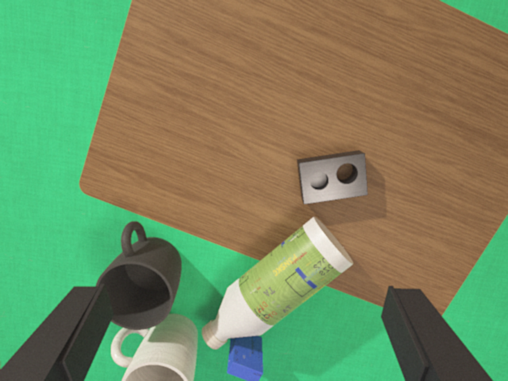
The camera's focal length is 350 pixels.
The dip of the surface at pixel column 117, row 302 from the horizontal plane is 88 deg.
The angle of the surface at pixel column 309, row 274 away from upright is 86 deg.
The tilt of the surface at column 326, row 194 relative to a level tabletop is 0 deg.
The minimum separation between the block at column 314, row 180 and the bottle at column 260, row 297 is 1.6 cm.
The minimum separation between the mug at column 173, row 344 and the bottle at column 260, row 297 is 1.8 cm.
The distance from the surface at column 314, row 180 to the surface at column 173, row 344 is 23.9 cm.
